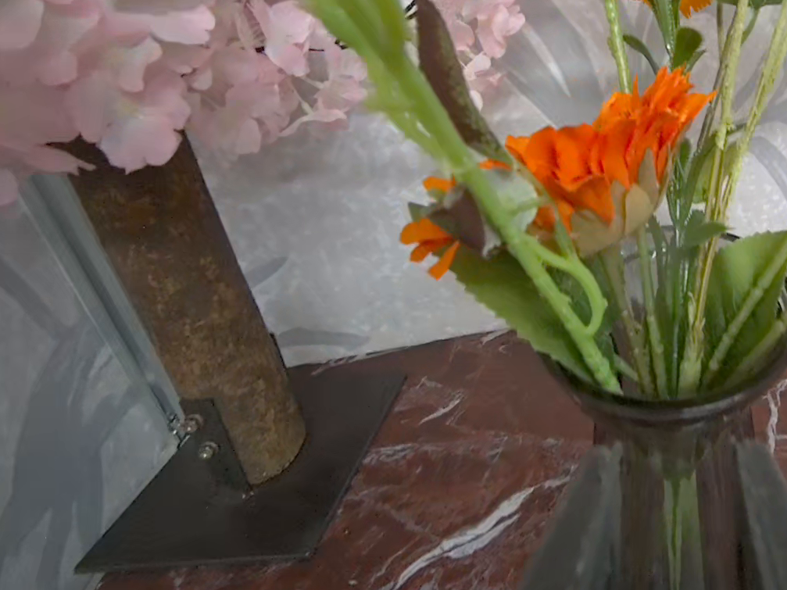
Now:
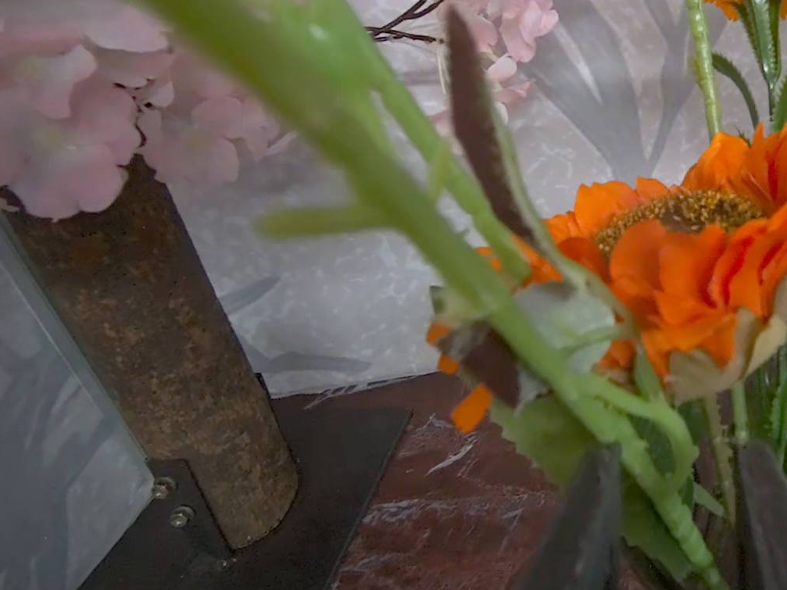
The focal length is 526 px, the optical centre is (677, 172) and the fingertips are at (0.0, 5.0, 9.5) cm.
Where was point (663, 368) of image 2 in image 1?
[569, 228]
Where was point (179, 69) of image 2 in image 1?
[215, 61]
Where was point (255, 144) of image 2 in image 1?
[271, 125]
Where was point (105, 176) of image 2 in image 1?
[164, 138]
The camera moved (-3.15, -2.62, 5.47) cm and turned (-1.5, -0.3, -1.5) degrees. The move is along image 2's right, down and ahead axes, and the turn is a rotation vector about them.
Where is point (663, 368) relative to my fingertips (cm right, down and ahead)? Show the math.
Same point in image 1: (569, 228)
Lens distortion: small
With the camera's turn undone = (569, 228) rotated by (1.5, 0.3, 1.5) degrees = (571, 211)
Shift in y = 211 − 368 = -157 px
Pixels from centre = 211 − 172 = 39 px
Depth = (focal length × move down − pixels from centre × move ahead) / shift = (526 × (-2.62) − 39 × 5.47) / (-157) = (-1378.12 − 213.33) / (-157) = -1591.45 / (-157) = 10.1 cm
Right of the camera ≈ -0.3 cm
Down from the camera ≈ 3.5 cm
From the fingertips = (right, down, depth) − fingertips = (-0.3, 3.5, 10.1) − (0.0, 5.0, 9.5) = (-0.3, -1.5, 0.6) cm
If I closed now, would that point be between the fingertips? maybe
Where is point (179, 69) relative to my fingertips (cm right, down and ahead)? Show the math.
Same point in image 1: (215, 61)
Lens distortion: small
With the camera's turn undone = (215, 61) rotated by (1.5, 0.3, 1.5) degrees = (220, 35)
Shift in x = 220 − 179 = 41 px
Pixels from centre = 220 − 677 = -457 px
Depth = (focal length × move right − pixels from centre × move ahead) / shift = (526 × (-3.15) − (-457) × 5.47) / 41 = (-1656.9 − (-2499.79)) / 41 = 842.89 / 41 = 20.6 cm
Right of the camera ≈ -19.6 cm
Down from the camera ≈ -3.8 cm
From the fingertips = (right, down, depth) − fingertips = (-19.6, -3.8, 20.6) − (0.0, 5.0, 9.5) = (-19.6, -8.8, 11.1) cm
If I closed now, would that point be between the fingertips? no
